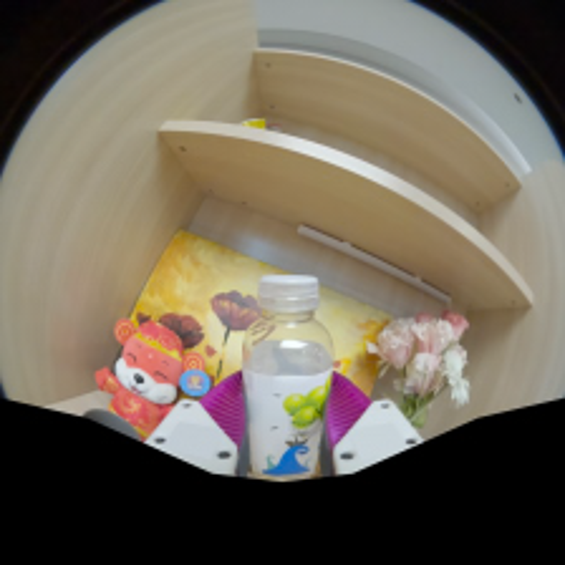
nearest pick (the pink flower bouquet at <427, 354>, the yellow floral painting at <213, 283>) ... The pink flower bouquet
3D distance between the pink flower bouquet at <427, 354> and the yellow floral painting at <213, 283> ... 38.6cm
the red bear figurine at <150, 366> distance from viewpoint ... 26.1cm
